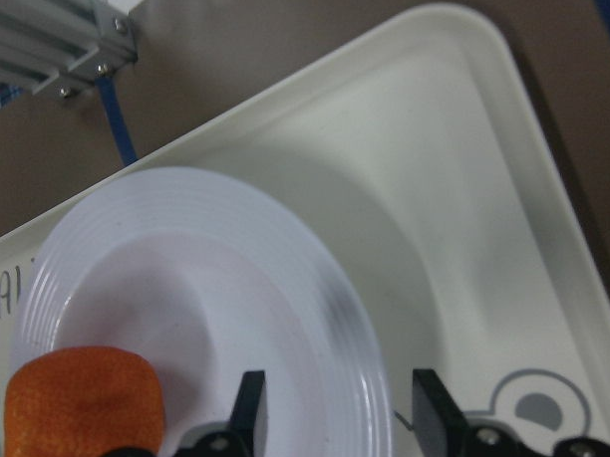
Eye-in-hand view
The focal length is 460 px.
how far away is the spot at pixel x=282, y=271 from the camera in this shot -> The spot at pixel x=282, y=271 has a depth from the camera of 8.7 inches.
how far away is the spot at pixel x=304, y=312 from the camera in this shot -> Relative to the camera, the spot at pixel x=304, y=312 sits at a depth of 8.5 inches.
Say which is nearer to the lens: the spot at pixel x=72, y=7 or the spot at pixel x=336, y=422. -> Of the spot at pixel x=72, y=7 and the spot at pixel x=336, y=422, the shallower in depth is the spot at pixel x=336, y=422.
what depth is the spot at pixel x=529, y=226 at -> The camera is separated from the spot at pixel x=529, y=226 by 7.4 inches.
How far from the camera would you say the spot at pixel x=443, y=247 is? -> The camera sees the spot at pixel x=443, y=247 at a depth of 8.0 inches.
Tell me the distance between the spot at pixel x=282, y=271 and the spot at pixel x=443, y=247. -> distance from the spot at pixel x=282, y=271 to the spot at pixel x=443, y=247 is roughly 2.9 inches
